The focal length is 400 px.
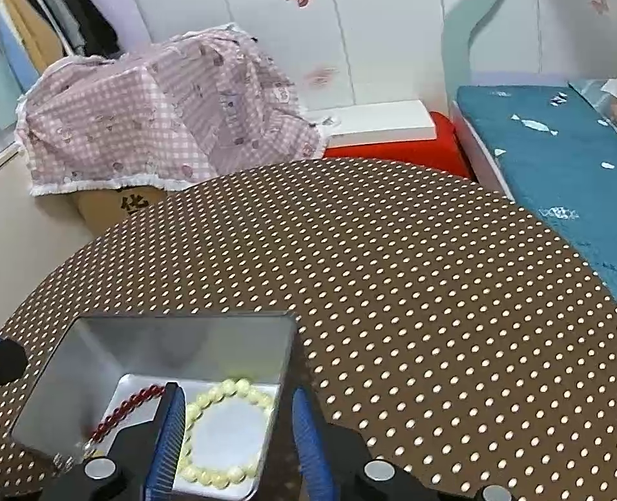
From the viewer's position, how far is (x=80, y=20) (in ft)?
3.658

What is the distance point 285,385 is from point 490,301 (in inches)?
6.74

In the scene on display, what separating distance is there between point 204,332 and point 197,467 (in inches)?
3.12

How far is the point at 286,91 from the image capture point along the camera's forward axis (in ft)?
4.257

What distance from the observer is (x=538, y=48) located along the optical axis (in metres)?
1.235

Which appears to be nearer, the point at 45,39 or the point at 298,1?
the point at 45,39

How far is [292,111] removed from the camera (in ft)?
4.278

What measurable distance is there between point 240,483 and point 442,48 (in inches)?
61.03

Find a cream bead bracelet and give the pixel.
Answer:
(219, 437)

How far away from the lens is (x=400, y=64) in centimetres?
140.7

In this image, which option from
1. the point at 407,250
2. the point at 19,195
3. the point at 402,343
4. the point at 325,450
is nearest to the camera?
the point at 325,450

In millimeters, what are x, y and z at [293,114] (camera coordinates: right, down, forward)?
(-38, -463, 1306)

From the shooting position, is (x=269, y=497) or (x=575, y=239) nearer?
(x=269, y=497)

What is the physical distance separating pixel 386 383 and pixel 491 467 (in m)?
0.082

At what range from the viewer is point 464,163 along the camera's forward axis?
1.288 meters

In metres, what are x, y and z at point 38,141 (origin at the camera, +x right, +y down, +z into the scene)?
(-0.746, -0.340, 0.919)

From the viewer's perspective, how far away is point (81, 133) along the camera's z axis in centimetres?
91.8

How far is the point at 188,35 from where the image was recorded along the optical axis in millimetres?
1134
